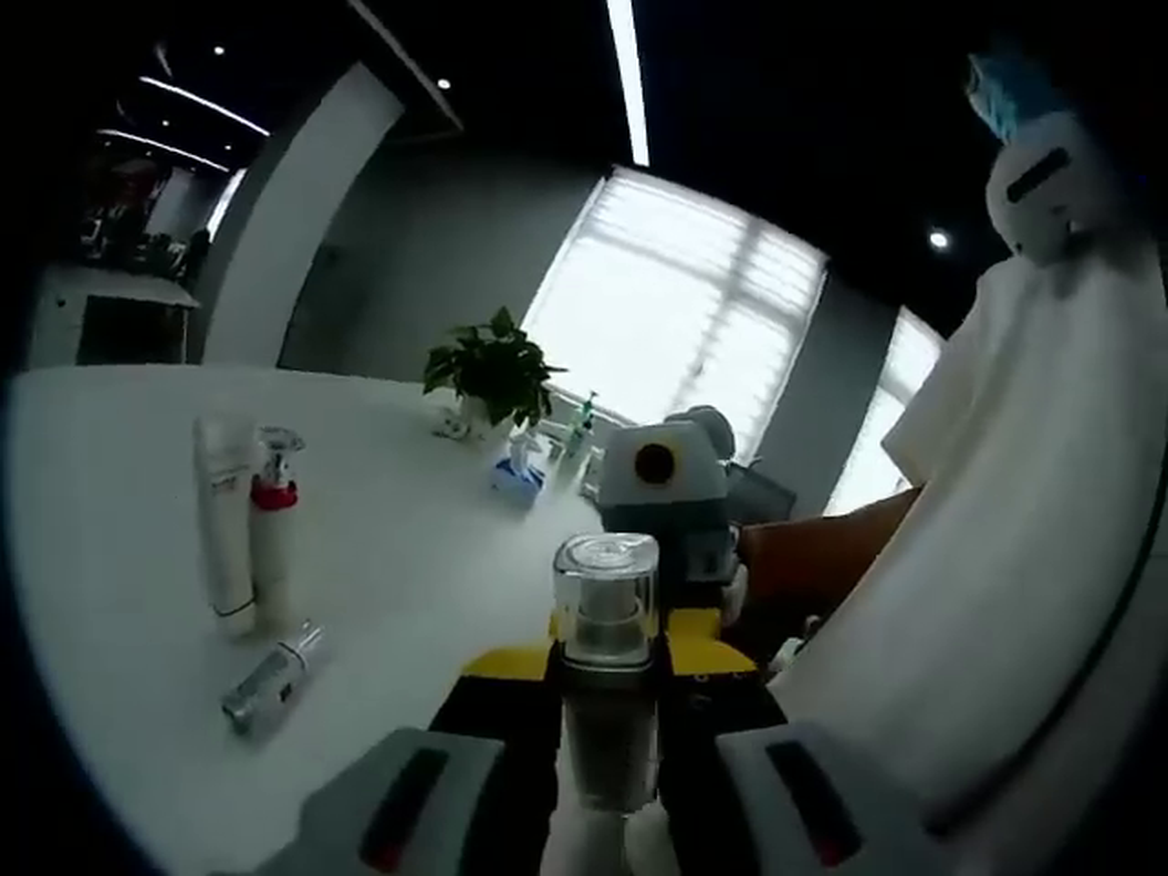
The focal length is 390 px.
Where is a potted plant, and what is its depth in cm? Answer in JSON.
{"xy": [497, 369], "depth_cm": 98.6}
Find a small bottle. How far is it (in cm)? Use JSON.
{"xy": [274, 488], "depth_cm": 20.4}
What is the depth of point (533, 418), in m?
1.170
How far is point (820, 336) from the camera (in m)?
2.214
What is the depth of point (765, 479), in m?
1.865
